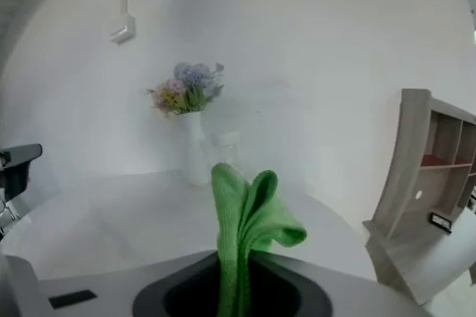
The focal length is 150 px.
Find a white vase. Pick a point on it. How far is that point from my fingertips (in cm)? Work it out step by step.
Where the fingertips would meet: pixel (228, 248), depth ≈ 10.7 cm
White vase: pixel (196, 171), depth ≈ 40.4 cm
Forward = object depth - fingertip depth = 40.4 - 10.7 = 29.7 cm
Right of the fingertips ≈ -10.4 cm
Down from the fingertips ≈ -6.7 cm
Straight-line distance = sqrt(forward^2 + right^2 + down^2) = sqrt(29.7^2 + (-10.4)^2 + (-6.7)^2) = 32.2 cm
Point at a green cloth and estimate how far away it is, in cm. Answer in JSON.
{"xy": [253, 219], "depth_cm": 10.3}
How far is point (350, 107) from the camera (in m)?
0.419
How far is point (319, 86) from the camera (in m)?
0.406
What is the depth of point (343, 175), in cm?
52.1
